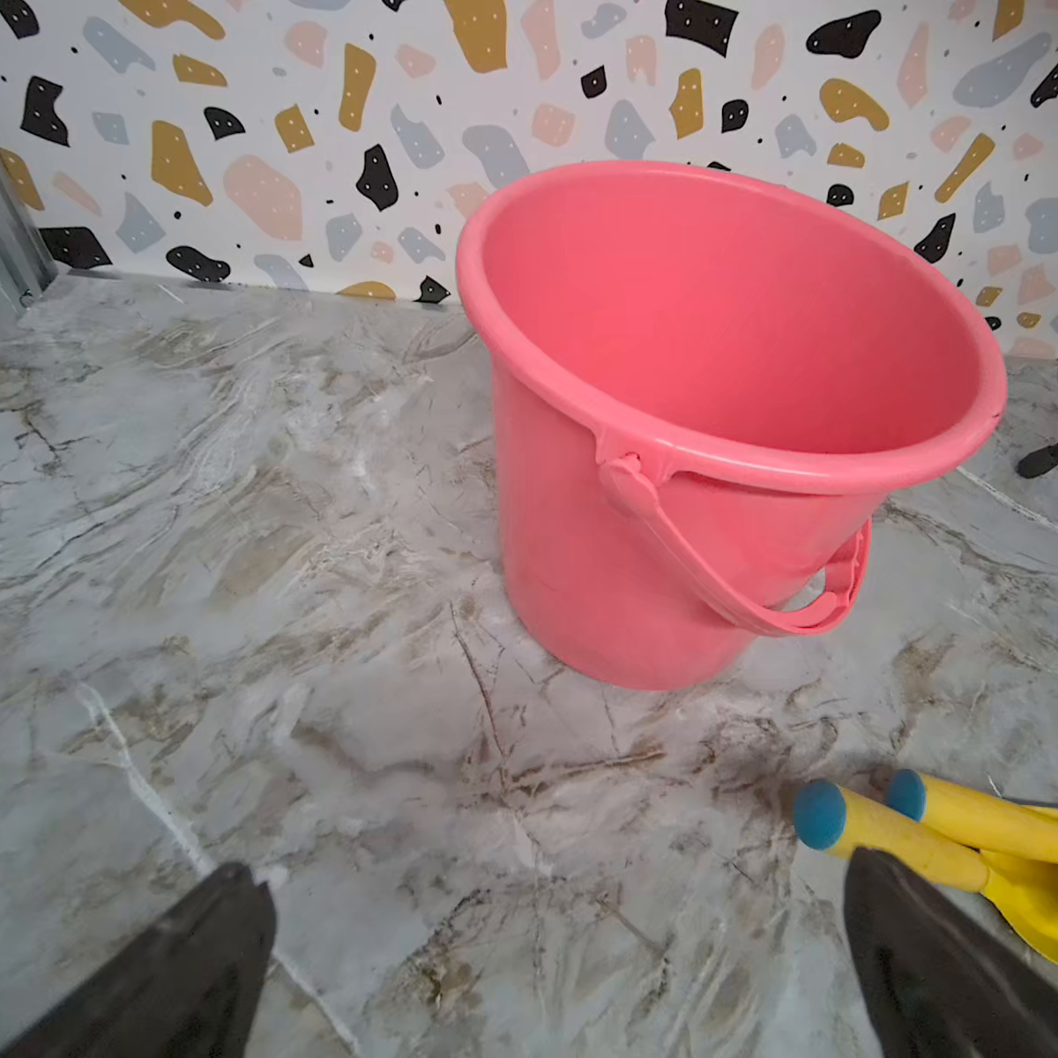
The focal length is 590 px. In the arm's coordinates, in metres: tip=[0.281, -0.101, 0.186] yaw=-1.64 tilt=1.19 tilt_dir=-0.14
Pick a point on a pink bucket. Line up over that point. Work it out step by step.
Pink bucket: at (594, 550)
Spot straight below the gripper: (483, 1013)
Gap right in the picture: about 0.025 m
Gap up in the picture: about 0.126 m
Picture right, in the arm's axes = (cos(yaw), sin(yaw)) = (cos(-1.64), sin(-1.64)) = (-0.069, -0.998)
Picture up, in the arm's axes = (-sin(yaw), cos(yaw)) = (0.998, -0.069)
Move = gap right * picture right + gap up * picture up = 0.025 * (-0.069, -0.998) + 0.126 * (0.998, -0.069) = (0.124, -0.034) m
Goal = tip + move = (0.281, -0.101) + (0.124, -0.034) = (0.405, -0.135) m
Distance to move = sqrt(0.124^2 + (-0.034)^2) = 0.129 m
Lined up before moving (within 0.02 m)? 0.129 >= 0.02, so no
